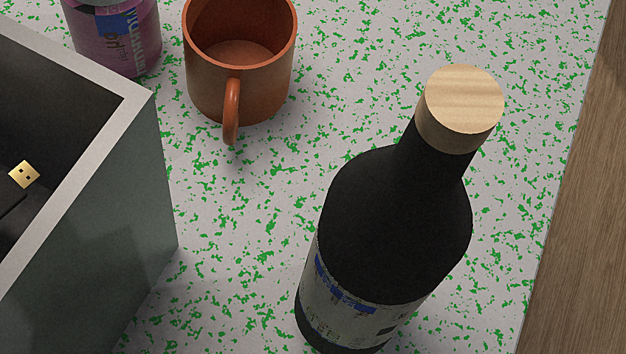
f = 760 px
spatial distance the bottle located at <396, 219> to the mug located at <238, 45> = 33 cm.
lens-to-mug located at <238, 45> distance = 63 cm.
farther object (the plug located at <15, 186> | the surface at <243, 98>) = The surface at <243, 98>.
